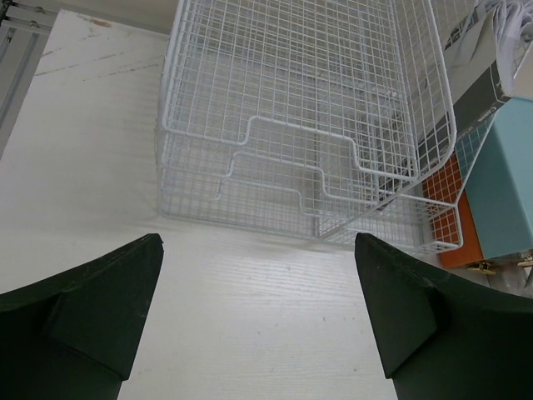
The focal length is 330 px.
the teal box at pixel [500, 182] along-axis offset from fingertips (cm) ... 20
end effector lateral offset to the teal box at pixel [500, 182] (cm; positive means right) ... +31
